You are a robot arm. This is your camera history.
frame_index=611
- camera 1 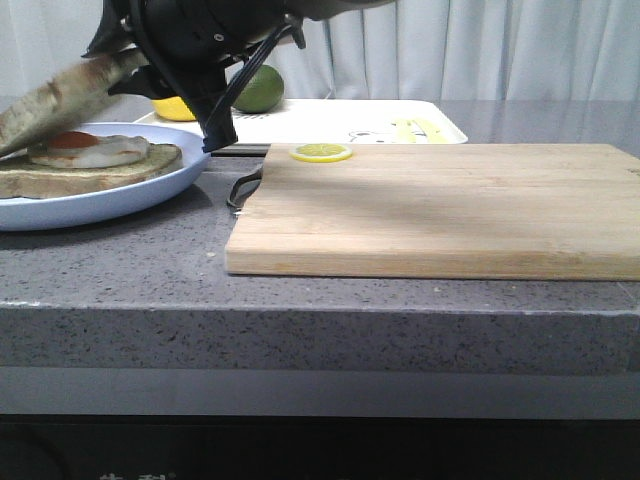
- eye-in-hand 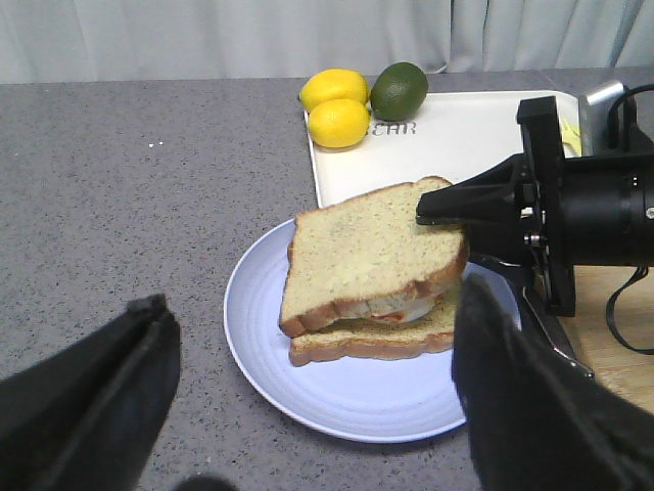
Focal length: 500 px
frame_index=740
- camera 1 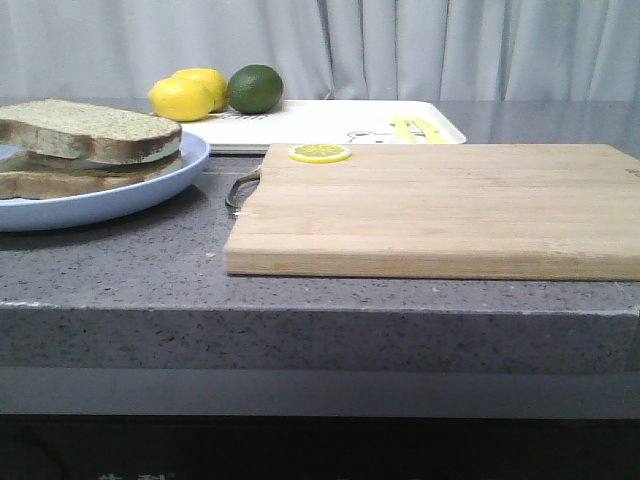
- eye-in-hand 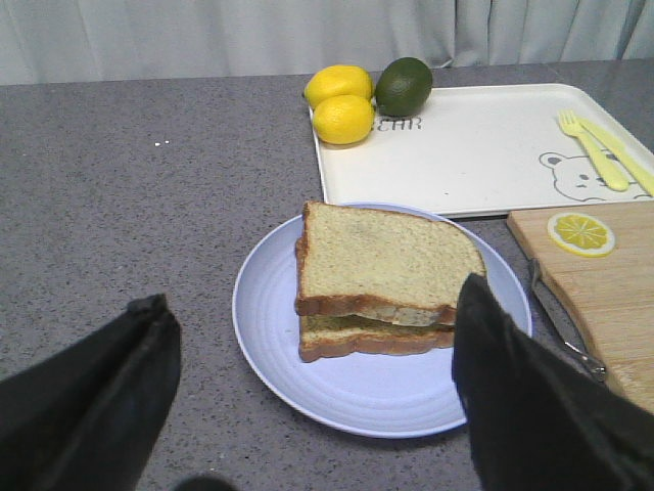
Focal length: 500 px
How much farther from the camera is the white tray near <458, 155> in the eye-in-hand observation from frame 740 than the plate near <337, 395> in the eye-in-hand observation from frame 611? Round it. 23 centimeters.
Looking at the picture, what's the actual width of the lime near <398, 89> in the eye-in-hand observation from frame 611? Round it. 7 centimeters.
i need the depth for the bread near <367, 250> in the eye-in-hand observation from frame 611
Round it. 37 centimeters.
